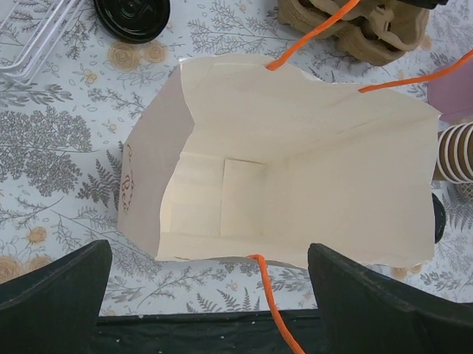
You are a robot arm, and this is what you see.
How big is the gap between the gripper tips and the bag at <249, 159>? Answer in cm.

34.7

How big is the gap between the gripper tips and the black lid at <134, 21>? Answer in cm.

37.7

